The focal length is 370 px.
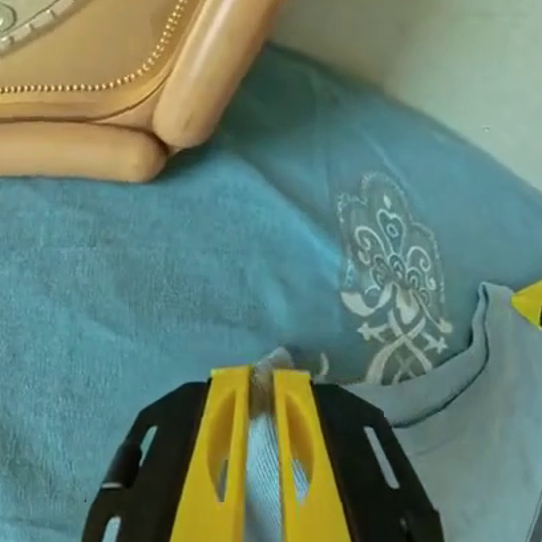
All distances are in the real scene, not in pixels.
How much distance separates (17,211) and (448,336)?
367mm

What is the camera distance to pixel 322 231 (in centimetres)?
30.7

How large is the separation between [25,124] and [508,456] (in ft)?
1.68

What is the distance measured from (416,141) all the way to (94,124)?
1.111ft

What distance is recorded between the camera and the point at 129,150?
232mm

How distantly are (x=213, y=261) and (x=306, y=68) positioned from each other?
25.2cm

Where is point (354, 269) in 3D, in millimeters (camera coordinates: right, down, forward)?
(68, -3, 308)

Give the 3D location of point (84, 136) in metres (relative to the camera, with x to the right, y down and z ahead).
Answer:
(-0.116, -0.093, 0.223)

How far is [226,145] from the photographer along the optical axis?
0.983 ft

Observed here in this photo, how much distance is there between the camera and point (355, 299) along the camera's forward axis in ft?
0.98

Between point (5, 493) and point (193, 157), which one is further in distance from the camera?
point (193, 157)

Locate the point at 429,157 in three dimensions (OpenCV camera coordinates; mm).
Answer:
(180, -141, 417)

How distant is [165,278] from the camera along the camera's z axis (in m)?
0.24

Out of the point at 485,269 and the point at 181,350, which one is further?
the point at 485,269

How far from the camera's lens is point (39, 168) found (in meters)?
0.22

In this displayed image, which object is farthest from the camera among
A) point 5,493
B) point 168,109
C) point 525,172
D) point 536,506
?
point 525,172

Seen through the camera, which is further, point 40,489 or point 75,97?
point 75,97

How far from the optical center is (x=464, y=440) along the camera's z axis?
29.4cm

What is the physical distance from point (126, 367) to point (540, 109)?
569 millimetres

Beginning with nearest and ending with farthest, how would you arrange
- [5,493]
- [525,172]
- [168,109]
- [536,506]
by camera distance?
[5,493], [168,109], [536,506], [525,172]

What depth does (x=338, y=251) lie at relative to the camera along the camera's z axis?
0.31 meters

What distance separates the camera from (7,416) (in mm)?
174

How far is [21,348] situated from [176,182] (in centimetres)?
15.5
